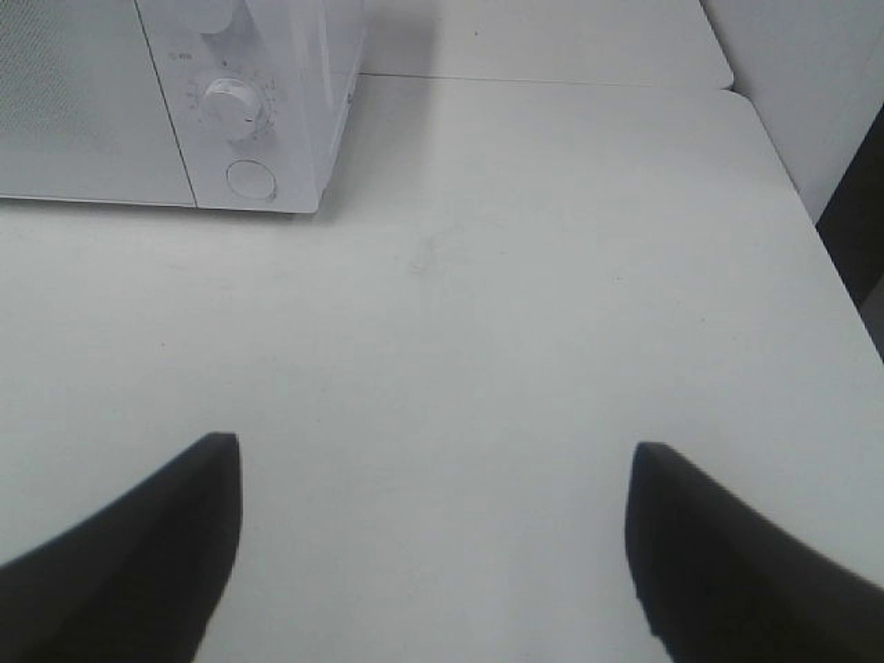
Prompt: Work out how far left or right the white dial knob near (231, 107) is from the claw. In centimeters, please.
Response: 12.8 centimeters left.

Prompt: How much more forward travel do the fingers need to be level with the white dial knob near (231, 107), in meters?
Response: About 0.364 meters.

